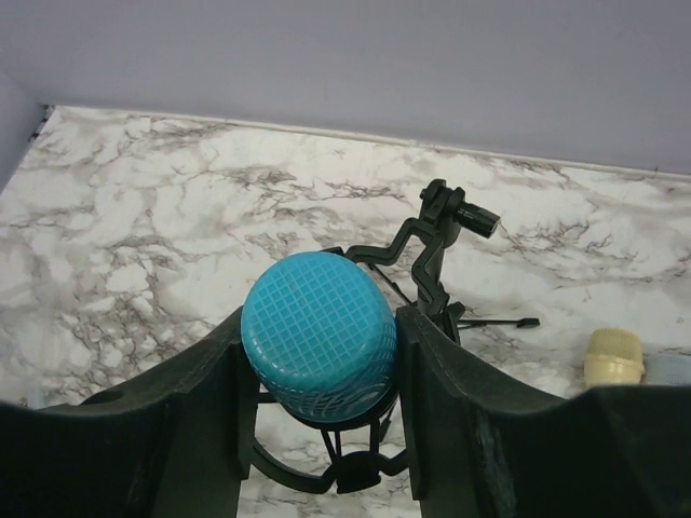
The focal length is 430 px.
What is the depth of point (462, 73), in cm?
44.4
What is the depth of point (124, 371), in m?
0.482
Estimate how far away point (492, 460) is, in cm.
5.3
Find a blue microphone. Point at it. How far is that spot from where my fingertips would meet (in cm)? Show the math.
Where the fingertips would meet: at (331, 317), depth ≈ 14.9 cm
Blue microphone: at (317, 326), depth ≈ 10.2 cm
Ahead = object depth − fingertip depth = 10.2 − 14.9 = -4.7 cm
Right of the fingertips ≈ -0.1 cm
Down from the fingertips ≈ -0.4 cm
Straight-line distance = √(ahead² + right² + down²) = √((-4.7)² + (-0.1)² + (-0.4)²) = 4.7 cm
